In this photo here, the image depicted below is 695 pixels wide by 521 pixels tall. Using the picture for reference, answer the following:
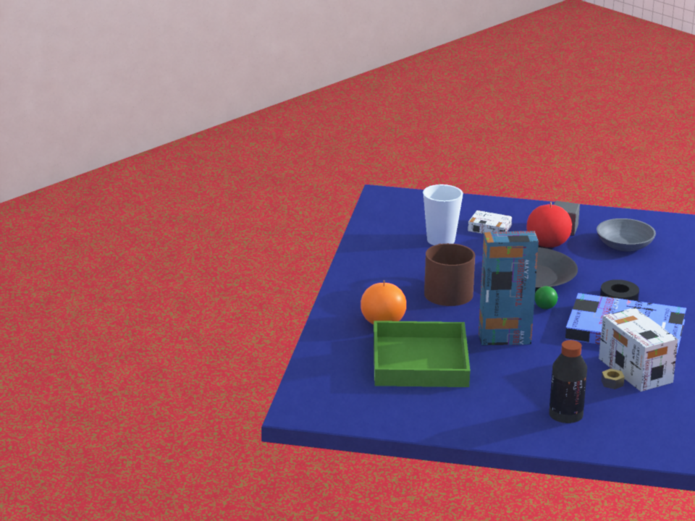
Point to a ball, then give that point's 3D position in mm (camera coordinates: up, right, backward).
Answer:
(546,297), at (-64, 339, -3192)

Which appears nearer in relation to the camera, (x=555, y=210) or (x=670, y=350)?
(x=670, y=350)

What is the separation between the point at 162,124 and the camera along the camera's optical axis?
5795 mm

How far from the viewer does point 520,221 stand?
3527 mm

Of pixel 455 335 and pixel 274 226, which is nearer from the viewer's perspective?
pixel 455 335

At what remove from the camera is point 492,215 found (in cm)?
349.6

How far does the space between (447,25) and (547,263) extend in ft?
11.14

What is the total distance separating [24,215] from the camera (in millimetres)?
5359

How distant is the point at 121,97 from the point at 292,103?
71.5cm

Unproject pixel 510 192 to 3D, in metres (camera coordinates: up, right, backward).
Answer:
(0.201, 0.484, -5.549)

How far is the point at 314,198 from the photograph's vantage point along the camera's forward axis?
5.49 m

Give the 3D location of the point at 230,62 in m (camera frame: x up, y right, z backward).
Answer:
(0.627, -0.370, -5.920)

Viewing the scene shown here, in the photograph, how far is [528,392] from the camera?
2.97 meters

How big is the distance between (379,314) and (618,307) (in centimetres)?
41.3

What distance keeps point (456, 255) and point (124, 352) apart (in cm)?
160.8

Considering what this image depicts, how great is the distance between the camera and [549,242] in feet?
11.14

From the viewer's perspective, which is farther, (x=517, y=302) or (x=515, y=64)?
(x=515, y=64)

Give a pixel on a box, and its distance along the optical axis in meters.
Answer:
[638,349], 2.957 meters

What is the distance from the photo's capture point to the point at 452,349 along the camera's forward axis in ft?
10.11
